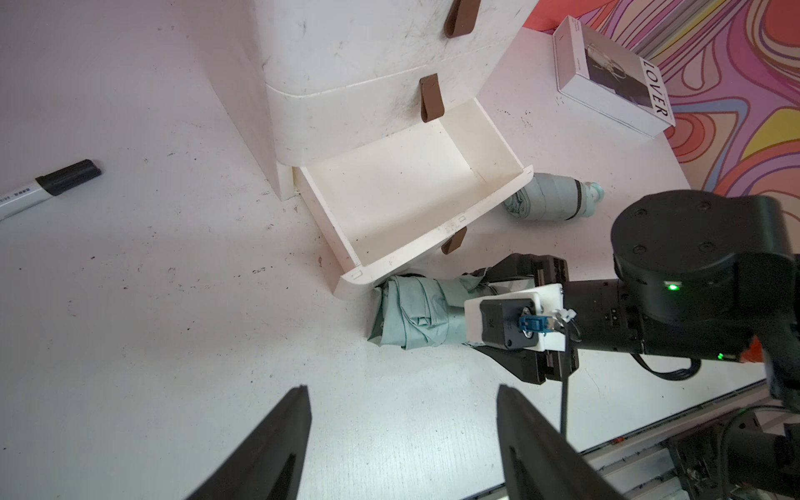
Is the mint-green folded umbrella at (415, 318) to the gripper's left or to its right? Tell me briefly.
That's right.
Measured only along the gripper's pointing direction, how far away from the fingertips is the open bottom drawer at (398, 194)? Give it in mm. Tell me briefly.
283 mm or so.
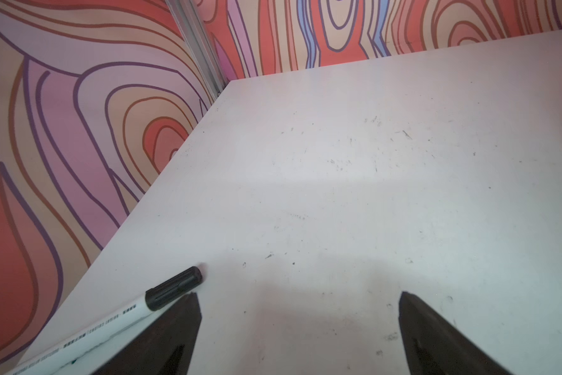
Is the black-capped white marker at (123, 320) to the gripper's left or to its right? Tell me briefly.
That's left.
Measured only along the gripper's pointing direction, how far away from the fingertips is the black-capped white marker at (123, 320)? Give it in mm. Tell me briefly.
34 mm or so.
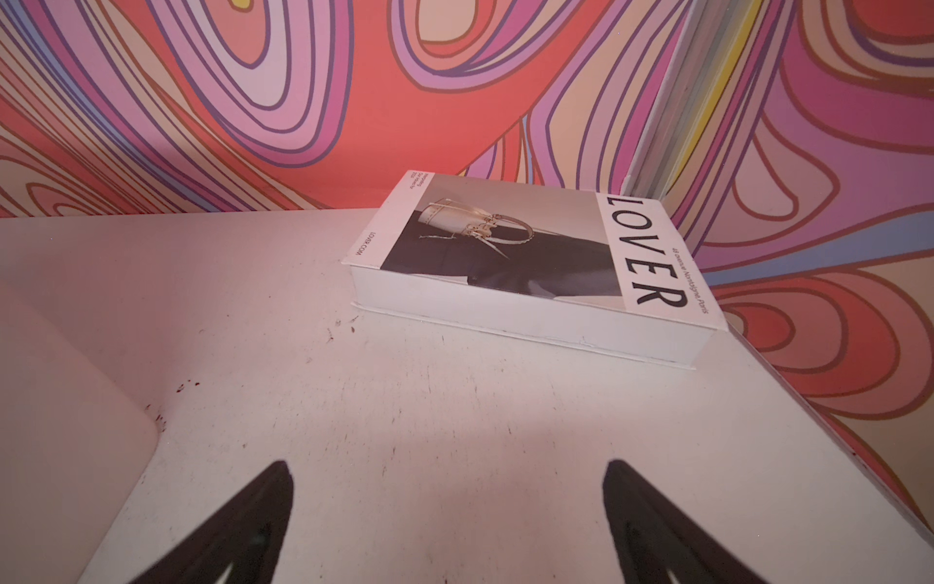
Is the book at (530, 253) to the gripper's left or to its right? Tell me briefly.
That's right.
Measured only along the gripper's pointing direction, how far away from the fingertips is the book at (530, 253)? Give it in mm. Tell me briefly.
187 mm or so.
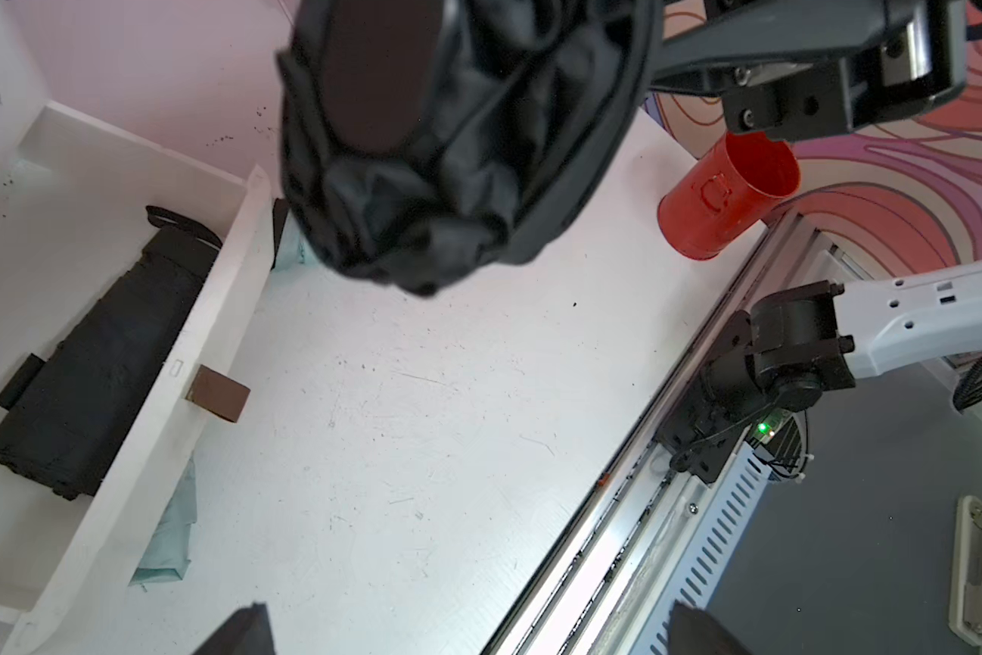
Is the pulled-out drawer at (113, 503) to the gripper's left or to its right? Tell me briefly.
That's left.
Measured only along the gripper's pointing direction, how far away from the fingertips is the pulled-out drawer at (113, 503)? Give it in mm. Tell me briefly.
122 mm or so.
